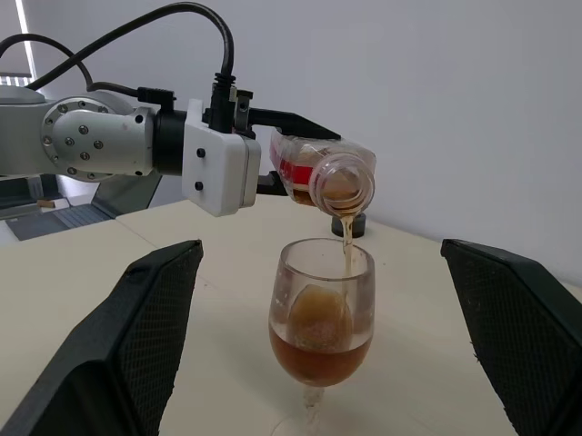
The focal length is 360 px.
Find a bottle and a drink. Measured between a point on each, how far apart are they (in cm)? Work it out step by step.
Bottle: pixel (320, 173), depth ~ 20.8 cm
Drink: pixel (320, 357), depth ~ 21.8 cm
Difference across the image ~ 11.1 cm
Depth difference = 21.8 - 20.8 = 1.0 cm
Straight-line distance = sqrt(difference across the image**2 + depth difference**2) = sqrt(11.1**2 + 1.0**2) = 11.1 cm
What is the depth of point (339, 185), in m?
0.209
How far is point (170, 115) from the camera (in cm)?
23.2
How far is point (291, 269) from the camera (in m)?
0.229
